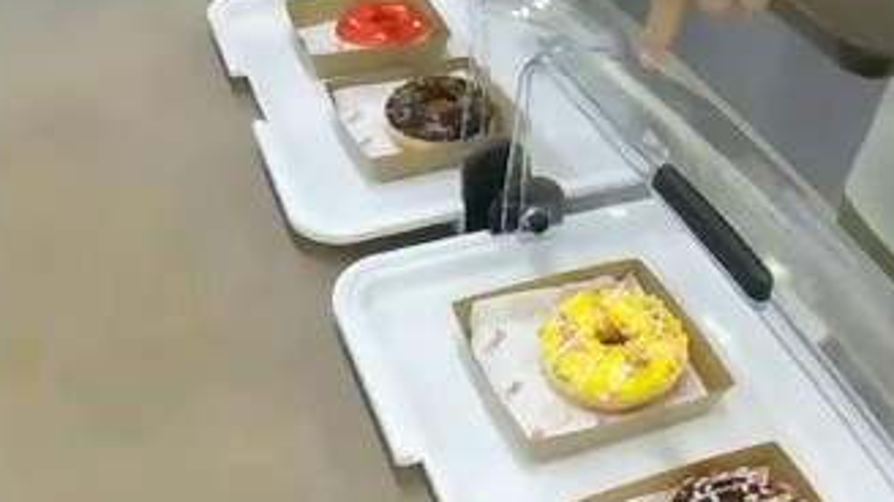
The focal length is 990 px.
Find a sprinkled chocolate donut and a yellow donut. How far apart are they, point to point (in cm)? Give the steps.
Sprinkled chocolate donut: at (442, 110), depth ~ 83.5 cm
Yellow donut: at (611, 342), depth ~ 64.0 cm
Gap in the image plane ~ 22.1 cm
Depth gap = 83.5 - 64.0 = 19.5 cm
Straight-line distance = sqrt(gap in the image plane**2 + depth gap**2) = sqrt(22.1**2 + 19.5**2) = 29.5 cm
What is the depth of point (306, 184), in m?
0.785
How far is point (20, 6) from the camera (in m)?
3.137
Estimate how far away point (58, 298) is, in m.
0.721
